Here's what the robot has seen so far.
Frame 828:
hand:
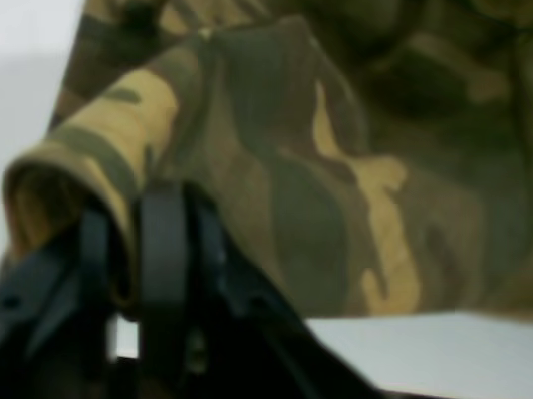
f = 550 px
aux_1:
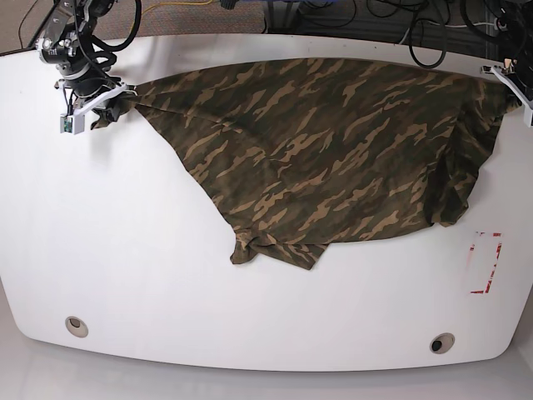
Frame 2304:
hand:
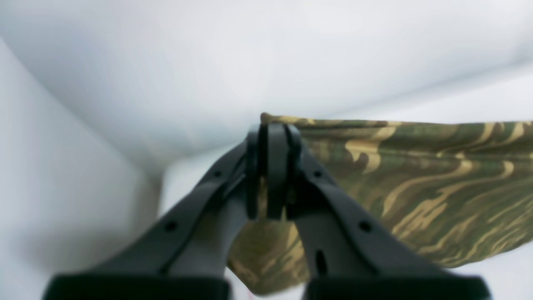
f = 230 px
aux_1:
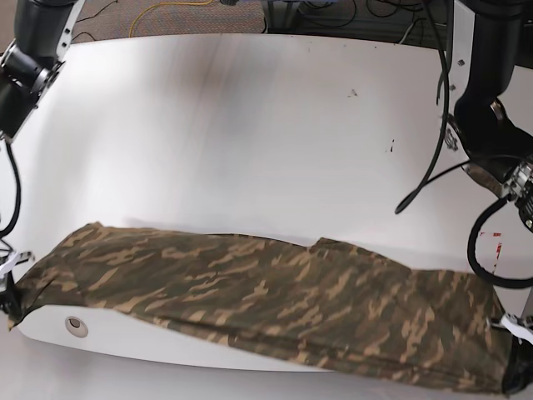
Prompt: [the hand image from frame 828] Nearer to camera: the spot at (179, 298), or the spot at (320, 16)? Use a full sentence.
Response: Depth-wise, of the spot at (179, 298) and the spot at (320, 16), the nearer is the spot at (179, 298).

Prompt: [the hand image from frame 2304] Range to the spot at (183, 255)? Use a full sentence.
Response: The spot at (183, 255) is at a depth of 6 centimeters.

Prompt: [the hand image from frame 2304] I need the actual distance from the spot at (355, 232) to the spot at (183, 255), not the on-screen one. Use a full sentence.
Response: The distance of the spot at (355, 232) from the spot at (183, 255) is about 5 centimeters.

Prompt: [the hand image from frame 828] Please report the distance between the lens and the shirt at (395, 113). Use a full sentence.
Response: The picture puts the shirt at (395, 113) at a depth of 19 centimeters.

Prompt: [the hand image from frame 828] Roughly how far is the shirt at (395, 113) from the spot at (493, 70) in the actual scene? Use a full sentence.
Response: The segment joining the shirt at (395, 113) and the spot at (493, 70) has a length of 3 centimeters.

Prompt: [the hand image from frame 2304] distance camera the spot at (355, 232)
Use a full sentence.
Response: The spot at (355, 232) lies at roughly 6 centimeters from the camera.

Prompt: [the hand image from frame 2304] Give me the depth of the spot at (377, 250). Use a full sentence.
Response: In camera coordinates, the spot at (377, 250) has a depth of 6 centimeters.

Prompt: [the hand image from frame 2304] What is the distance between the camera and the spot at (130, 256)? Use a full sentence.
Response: Measured from the camera, the spot at (130, 256) is 5 centimeters away.

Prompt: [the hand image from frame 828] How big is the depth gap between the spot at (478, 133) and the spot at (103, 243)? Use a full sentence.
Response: The spot at (478, 133) is more remote from the camera than the spot at (103, 243) by 10 centimeters.

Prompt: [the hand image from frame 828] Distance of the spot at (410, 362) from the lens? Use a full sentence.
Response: Looking through the camera, the spot at (410, 362) is about 19 centimeters away.

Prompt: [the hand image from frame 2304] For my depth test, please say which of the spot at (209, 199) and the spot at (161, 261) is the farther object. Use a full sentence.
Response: Looking at the spot at (209, 199) and the spot at (161, 261), the one further back is the spot at (209, 199).

